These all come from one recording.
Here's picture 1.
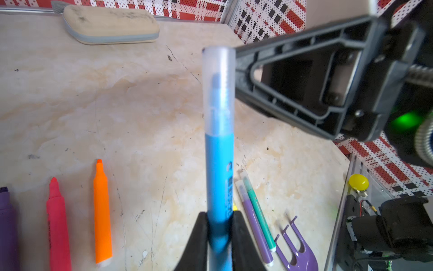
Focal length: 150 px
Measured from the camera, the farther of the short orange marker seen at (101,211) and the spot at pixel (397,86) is the short orange marker seen at (101,211).
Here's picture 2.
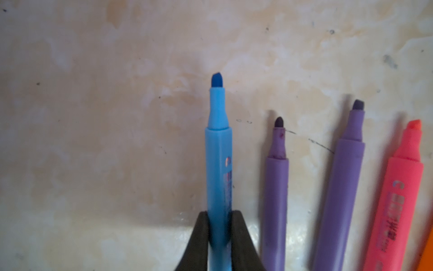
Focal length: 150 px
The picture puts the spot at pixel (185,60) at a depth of 111 millimeters.
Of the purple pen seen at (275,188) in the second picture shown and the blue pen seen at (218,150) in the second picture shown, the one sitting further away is the purple pen.
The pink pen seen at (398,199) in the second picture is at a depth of 98 millimeters.
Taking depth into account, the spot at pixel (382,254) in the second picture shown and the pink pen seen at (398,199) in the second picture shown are 35 millimeters apart.
